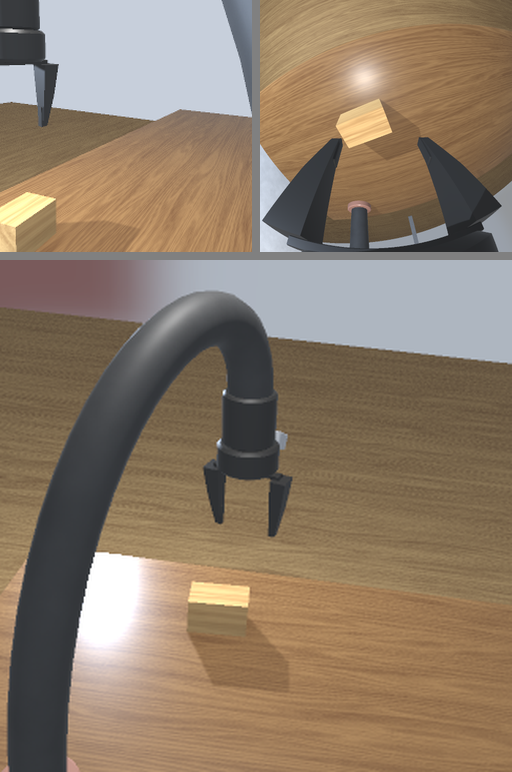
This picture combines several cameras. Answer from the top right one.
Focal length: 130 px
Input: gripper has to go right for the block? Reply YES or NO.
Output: NO
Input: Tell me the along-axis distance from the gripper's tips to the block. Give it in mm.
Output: 95mm
